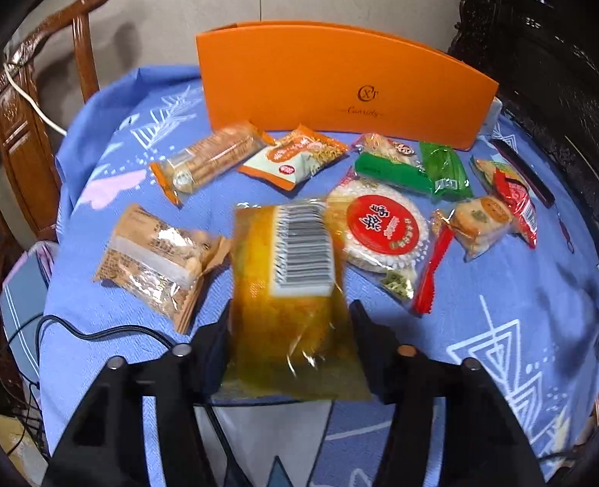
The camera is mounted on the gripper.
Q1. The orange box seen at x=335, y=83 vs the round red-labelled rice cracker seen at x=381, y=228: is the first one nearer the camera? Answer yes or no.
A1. no

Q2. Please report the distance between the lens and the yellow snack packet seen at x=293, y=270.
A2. 9.6cm

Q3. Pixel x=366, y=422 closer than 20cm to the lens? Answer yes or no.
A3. yes

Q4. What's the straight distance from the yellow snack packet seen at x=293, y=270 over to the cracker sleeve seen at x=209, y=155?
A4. 13.3cm

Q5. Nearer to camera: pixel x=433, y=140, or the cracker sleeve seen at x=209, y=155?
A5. the cracker sleeve seen at x=209, y=155

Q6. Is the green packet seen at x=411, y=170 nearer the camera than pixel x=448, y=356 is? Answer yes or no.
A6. no

